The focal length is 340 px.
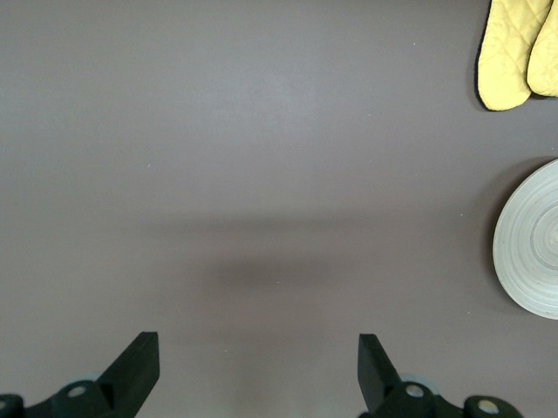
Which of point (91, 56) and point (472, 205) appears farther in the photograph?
point (472, 205)

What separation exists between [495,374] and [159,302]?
65.5cm

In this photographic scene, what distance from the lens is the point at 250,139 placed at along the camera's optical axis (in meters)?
0.551

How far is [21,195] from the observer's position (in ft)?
1.822

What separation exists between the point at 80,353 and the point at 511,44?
0.903 m

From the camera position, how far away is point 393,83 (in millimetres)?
544

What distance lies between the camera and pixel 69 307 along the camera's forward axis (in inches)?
23.39

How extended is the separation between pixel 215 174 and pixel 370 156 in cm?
25.8

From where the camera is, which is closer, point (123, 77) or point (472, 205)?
point (123, 77)

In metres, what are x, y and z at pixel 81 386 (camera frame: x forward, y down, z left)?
(0.104, 0.054, 0.062)

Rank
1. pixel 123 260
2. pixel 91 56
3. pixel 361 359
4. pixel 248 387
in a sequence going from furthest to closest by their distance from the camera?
pixel 248 387
pixel 123 260
pixel 91 56
pixel 361 359

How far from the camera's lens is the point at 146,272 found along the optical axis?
1.921 feet

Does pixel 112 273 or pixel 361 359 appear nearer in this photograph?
pixel 361 359

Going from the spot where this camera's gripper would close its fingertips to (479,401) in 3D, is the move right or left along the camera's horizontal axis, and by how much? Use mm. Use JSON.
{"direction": "right", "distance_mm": 68}

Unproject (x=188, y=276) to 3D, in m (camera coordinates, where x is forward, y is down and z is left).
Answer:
(0.589, 0.111, 0.162)

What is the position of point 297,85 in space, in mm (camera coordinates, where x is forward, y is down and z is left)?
(539, -203, -26)

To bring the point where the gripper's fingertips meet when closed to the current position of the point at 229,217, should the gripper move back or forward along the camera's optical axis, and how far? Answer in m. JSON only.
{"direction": "forward", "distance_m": 0.406}

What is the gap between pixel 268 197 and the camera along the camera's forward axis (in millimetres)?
566

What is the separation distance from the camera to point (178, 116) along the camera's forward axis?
541 millimetres

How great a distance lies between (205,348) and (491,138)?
0.624 meters

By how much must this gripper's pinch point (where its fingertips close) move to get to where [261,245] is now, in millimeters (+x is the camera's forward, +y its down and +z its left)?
(418, -7, 23)

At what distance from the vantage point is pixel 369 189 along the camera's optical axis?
1.884ft

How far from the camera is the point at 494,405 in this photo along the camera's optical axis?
0.094 m

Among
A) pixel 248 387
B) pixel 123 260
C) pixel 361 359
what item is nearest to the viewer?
pixel 361 359

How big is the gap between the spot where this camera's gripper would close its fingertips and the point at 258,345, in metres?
0.492

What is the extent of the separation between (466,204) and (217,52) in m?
0.488

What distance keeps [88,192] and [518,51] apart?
733mm
